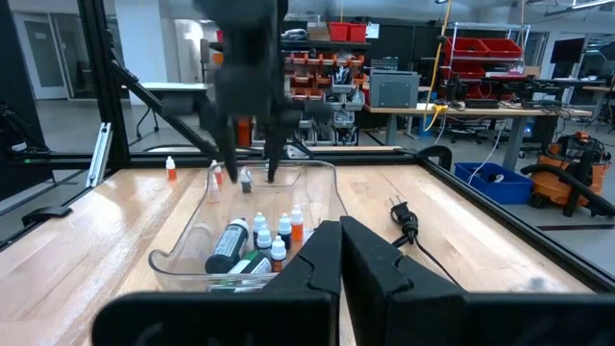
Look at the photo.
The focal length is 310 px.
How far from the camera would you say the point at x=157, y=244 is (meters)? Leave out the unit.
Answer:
0.41
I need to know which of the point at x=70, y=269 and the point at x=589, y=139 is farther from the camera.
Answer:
point at x=589, y=139
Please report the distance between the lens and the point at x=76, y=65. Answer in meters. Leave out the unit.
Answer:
4.19
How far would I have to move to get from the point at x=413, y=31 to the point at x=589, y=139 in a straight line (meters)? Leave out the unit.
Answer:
2.55
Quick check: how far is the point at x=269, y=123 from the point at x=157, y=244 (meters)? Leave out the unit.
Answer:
0.24
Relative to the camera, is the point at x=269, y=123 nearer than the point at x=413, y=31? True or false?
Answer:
True.
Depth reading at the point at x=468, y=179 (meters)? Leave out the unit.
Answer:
2.62
